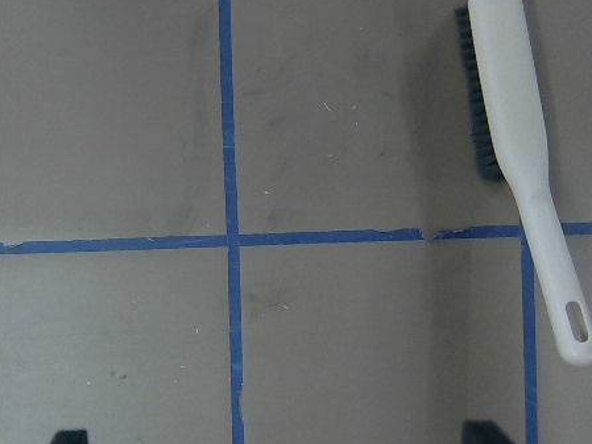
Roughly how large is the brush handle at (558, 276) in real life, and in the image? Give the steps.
Real size ≈ 12.3 cm
Edges: (534, 189), (583, 364)
Size in the image = √((583 - 534)² + (364 - 189)²) = 182 px
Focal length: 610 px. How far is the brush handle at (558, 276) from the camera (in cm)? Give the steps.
Depth = focal length · real size / size in the image = 610 · 12.3 / 182 = 41.2 cm
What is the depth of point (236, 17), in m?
0.50
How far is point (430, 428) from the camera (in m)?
0.49
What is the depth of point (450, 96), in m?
0.49
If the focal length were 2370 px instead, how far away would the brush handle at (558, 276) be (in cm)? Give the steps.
Depth = focal length · real size / size in the image = 2370 · 12.3 / 182 = 160.2 cm
